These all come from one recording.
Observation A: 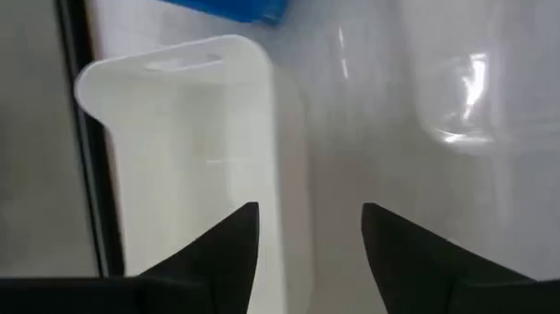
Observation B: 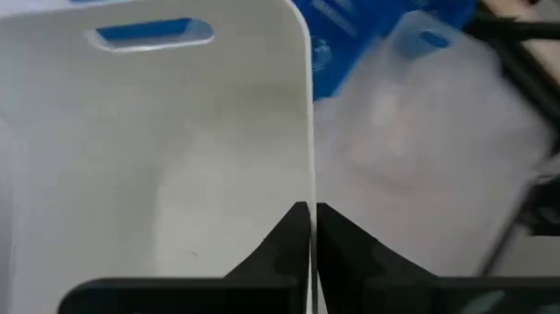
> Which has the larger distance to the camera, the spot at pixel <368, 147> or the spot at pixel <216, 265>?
spot at pixel <368, 147>
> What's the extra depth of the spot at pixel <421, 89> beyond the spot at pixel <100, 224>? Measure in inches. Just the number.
10
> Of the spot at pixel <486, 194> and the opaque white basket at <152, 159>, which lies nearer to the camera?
opaque white basket at <152, 159>
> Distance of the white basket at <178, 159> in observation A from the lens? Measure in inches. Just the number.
11
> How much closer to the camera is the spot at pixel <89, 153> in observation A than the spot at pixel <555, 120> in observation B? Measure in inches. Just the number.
8
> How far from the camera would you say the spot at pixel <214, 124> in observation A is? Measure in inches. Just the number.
10
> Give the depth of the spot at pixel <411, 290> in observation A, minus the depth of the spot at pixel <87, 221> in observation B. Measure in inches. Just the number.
-5
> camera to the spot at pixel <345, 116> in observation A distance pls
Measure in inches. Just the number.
8
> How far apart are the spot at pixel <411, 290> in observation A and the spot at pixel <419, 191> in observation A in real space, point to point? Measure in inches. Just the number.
6
